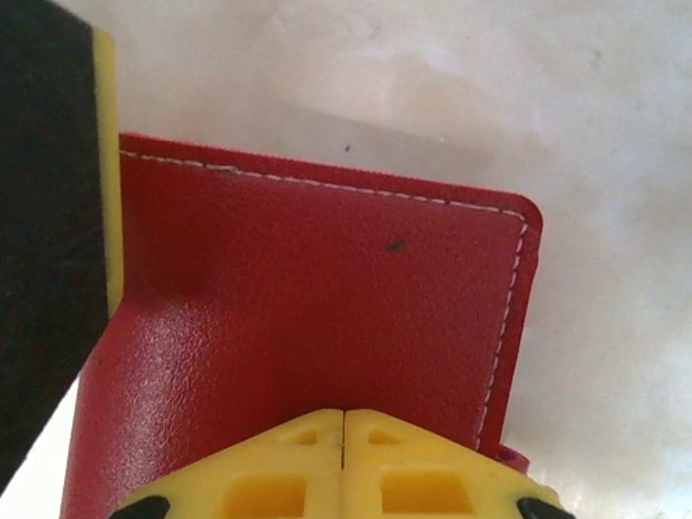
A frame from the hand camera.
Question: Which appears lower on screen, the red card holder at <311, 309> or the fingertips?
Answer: the fingertips

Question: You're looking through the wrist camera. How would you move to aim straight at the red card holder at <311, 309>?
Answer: 5 millimetres to the left; 19 millimetres up

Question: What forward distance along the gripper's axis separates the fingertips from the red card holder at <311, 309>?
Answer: 11 millimetres

